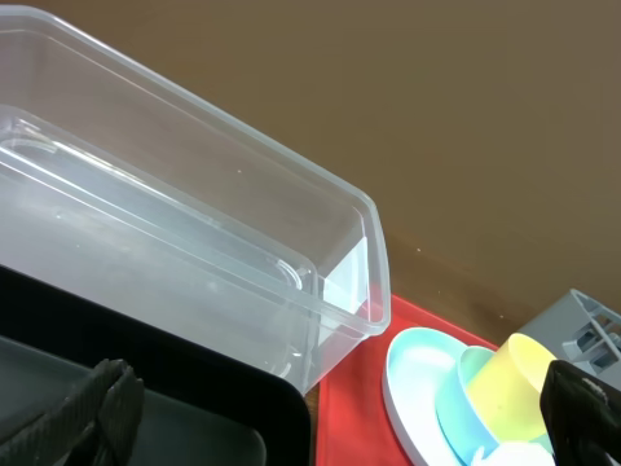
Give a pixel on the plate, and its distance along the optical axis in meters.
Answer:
(413, 396), 0.332 meters

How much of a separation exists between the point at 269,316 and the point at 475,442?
17.9cm

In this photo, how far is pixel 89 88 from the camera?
0.36 meters

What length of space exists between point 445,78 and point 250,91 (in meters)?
0.26

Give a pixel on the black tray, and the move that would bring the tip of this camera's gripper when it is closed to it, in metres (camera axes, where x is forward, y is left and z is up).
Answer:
[5,376], offset (0.126, 0.159, -0.038)

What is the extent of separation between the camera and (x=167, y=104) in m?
0.36

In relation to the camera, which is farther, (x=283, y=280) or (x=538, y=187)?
(x=538, y=187)

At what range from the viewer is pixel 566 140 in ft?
1.86

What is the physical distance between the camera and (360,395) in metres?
0.33

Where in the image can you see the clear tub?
[186,194]

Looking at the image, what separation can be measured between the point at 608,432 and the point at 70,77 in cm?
41.1

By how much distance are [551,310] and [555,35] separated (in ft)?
1.16

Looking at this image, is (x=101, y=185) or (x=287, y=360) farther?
(x=101, y=185)

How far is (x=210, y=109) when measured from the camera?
36.0 centimetres

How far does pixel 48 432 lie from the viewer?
7.1 centimetres

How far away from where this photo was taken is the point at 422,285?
0.54 metres

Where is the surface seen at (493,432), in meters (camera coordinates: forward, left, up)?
(0.290, -0.132, -0.144)

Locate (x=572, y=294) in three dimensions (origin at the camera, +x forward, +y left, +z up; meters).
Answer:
(0.515, -0.339, -0.080)

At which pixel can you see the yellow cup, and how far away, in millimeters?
[516, 381], 301 millimeters

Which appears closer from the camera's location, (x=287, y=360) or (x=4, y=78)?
(x=287, y=360)

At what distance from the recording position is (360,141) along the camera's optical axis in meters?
0.59
